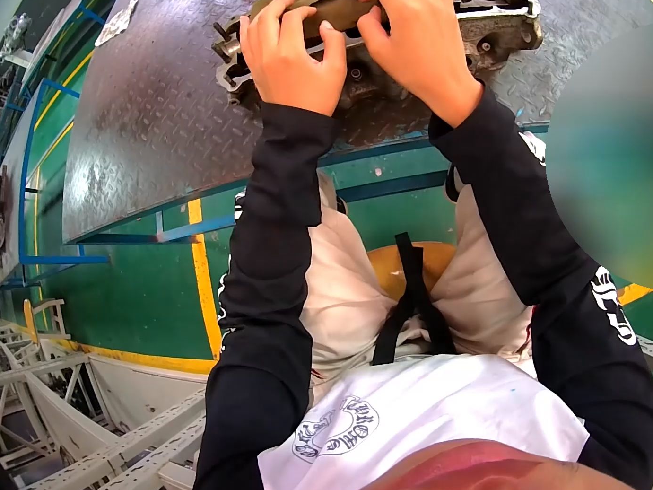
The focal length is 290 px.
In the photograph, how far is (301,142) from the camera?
250 mm

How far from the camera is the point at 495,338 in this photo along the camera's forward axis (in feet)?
1.133

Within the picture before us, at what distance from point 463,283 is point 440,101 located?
0.266 meters

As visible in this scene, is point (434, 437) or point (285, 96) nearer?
point (434, 437)

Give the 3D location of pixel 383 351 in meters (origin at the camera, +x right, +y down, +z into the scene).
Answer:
(0.082, 0.160, 0.409)

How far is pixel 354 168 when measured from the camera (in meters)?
1.078

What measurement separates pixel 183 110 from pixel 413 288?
54.6cm

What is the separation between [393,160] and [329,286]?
0.780 meters

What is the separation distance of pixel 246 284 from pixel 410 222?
0.671 metres

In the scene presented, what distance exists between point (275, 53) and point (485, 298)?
0.368 metres

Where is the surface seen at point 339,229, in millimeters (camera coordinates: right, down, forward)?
(19, -21, 409)

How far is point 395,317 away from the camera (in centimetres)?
44.8

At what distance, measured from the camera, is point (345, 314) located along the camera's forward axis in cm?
40.7

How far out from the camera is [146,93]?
0.489 metres

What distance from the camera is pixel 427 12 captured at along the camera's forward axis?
16.0 cm

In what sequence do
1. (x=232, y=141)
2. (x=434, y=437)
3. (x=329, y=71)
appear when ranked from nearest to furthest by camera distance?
(x=434, y=437) → (x=329, y=71) → (x=232, y=141)

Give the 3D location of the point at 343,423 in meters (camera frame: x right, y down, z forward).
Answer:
(0.010, 0.160, 0.225)

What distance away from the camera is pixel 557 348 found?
20.1 centimetres

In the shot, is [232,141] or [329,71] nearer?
[329,71]

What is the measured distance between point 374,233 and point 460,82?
2.182 ft

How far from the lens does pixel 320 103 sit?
235 mm

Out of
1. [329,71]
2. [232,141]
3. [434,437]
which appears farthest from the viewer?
[232,141]
